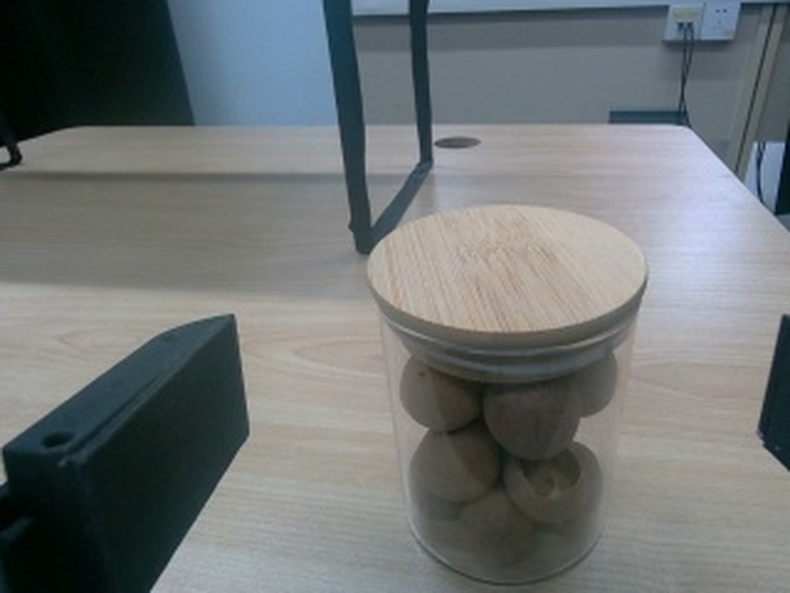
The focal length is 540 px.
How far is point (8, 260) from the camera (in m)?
0.324
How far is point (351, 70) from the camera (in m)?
0.252
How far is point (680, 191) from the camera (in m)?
0.385
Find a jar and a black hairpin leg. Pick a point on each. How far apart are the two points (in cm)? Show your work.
Jar: at (507, 282), depth: about 11.2 cm
Black hairpin leg: at (344, 40), depth: about 24.7 cm
Gap in the image plane: about 13.1 cm
Depth gap = 24.7 - 11.2 = 13.5 cm
Distance = sqrt(gap in the image plane^2 + depth gap^2) = sqrt(13.1^2 + 13.5^2) = 18.8 cm
